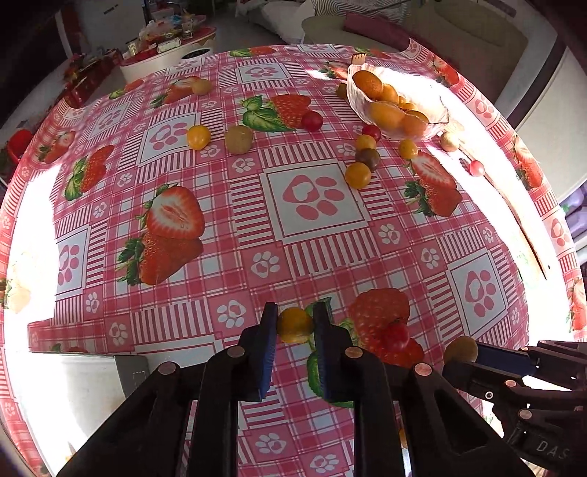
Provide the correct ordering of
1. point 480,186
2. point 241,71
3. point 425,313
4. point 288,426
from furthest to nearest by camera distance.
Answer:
point 241,71, point 480,186, point 425,313, point 288,426

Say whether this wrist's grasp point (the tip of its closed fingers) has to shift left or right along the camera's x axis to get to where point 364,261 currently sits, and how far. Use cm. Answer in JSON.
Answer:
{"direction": "right", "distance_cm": 5.0}

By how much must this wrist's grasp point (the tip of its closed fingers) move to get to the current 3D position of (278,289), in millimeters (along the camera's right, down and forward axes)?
(-11, -9, 17)

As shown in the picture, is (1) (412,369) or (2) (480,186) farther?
(2) (480,186)

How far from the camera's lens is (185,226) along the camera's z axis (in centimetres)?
16.1

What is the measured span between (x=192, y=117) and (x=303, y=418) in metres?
0.31

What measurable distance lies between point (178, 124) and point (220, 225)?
154 mm

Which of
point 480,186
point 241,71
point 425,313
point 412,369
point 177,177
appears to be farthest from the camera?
point 241,71

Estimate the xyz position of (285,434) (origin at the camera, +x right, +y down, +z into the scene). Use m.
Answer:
(-0.006, 0.120, 0.111)

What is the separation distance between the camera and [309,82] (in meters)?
0.25

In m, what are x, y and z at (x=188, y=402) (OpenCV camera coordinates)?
(-0.039, 0.055, 0.062)

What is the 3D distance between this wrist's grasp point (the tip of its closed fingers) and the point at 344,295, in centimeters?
3.8

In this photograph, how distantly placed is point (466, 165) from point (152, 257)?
0.36 m

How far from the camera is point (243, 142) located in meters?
0.17

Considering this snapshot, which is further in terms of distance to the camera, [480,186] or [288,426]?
[480,186]

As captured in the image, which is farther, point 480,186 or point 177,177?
point 480,186

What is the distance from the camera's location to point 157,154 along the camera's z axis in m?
0.19

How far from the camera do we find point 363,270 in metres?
0.16

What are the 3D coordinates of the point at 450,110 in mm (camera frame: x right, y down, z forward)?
(268, -243, 266)

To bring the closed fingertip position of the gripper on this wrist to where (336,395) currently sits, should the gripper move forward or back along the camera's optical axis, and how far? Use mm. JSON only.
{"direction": "back", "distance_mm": 64}

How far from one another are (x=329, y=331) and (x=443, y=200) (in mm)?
183

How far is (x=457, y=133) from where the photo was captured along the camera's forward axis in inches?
9.18

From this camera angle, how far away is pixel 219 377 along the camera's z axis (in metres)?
0.07

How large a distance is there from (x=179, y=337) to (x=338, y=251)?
0.416 ft

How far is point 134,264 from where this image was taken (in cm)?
14.6

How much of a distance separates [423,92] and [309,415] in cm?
35.8

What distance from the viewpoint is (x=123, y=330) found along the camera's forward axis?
0.416ft
